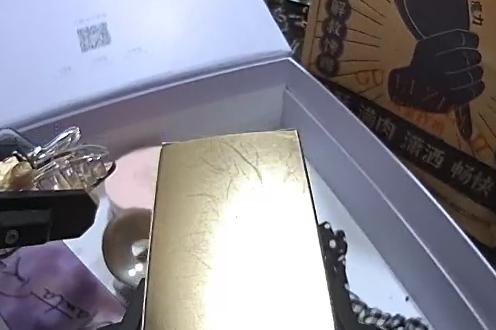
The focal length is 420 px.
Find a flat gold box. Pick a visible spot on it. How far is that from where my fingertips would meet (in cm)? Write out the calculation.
Where the fingertips would meet: at (244, 295), depth ≈ 12.9 cm
Flat gold box: at (242, 299), depth ≈ 9.3 cm
Forward = object depth − fingertip depth = 9.3 − 12.9 = -3.6 cm
Right of the fingertips ≈ -0.1 cm
Down from the fingertips ≈ -0.9 cm
Distance = √(forward² + right² + down²) = √((-3.6)² + (-0.1)² + (-0.9)²) = 3.7 cm
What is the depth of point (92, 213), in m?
0.15
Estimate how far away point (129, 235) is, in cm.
17.0
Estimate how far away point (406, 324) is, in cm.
16.3
